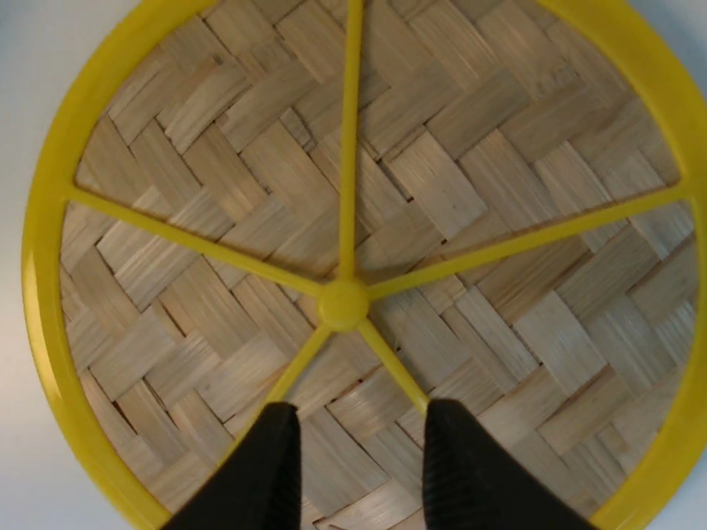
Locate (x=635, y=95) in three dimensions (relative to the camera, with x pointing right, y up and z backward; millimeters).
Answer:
(76, 46, -184)

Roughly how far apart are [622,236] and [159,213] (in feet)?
0.438

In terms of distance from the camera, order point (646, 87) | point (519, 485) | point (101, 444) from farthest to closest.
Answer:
point (101, 444), point (646, 87), point (519, 485)

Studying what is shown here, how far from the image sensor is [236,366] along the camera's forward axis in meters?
0.197

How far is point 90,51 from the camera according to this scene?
8.75 inches

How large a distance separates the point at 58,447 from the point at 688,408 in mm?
200

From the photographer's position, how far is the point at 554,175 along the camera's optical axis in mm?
185

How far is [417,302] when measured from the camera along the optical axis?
18.7 centimetres

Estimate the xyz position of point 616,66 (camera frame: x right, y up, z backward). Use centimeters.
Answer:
(7.1, 5.4, -18.5)

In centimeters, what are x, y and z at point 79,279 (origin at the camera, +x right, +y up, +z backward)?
(-8.8, -0.5, -21.3)

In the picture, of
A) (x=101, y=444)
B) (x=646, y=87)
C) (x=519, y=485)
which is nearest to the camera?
(x=519, y=485)

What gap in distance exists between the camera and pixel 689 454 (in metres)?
0.187

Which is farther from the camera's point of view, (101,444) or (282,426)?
(101,444)

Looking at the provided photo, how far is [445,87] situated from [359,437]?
0.103m

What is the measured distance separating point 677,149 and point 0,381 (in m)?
0.226

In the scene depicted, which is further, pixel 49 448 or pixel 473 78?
pixel 49 448

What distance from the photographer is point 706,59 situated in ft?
0.644

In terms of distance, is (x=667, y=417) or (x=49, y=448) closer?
(x=667, y=417)

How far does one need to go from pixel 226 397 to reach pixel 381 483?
5.2 cm

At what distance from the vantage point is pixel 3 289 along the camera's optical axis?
0.744ft

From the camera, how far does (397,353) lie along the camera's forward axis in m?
0.188

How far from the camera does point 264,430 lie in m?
0.102

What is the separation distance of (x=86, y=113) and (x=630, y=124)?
162 millimetres
